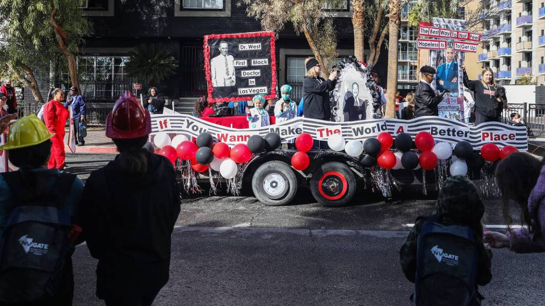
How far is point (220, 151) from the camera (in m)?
6.990
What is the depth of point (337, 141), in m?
6.938
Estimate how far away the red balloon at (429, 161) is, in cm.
677.0
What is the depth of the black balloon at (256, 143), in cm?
691.0
